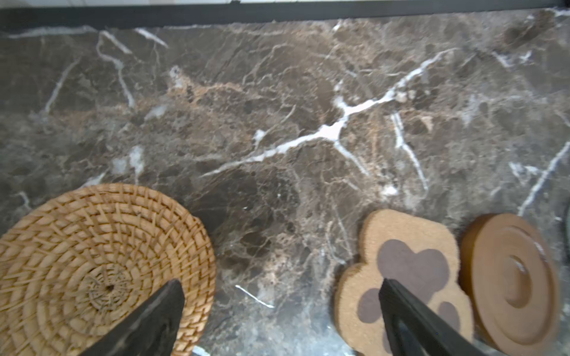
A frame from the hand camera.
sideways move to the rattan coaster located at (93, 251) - Left by 9.8 centimetres.
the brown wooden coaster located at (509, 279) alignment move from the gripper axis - Right by 20.1 centimetres; down by 6.6 centimetres.
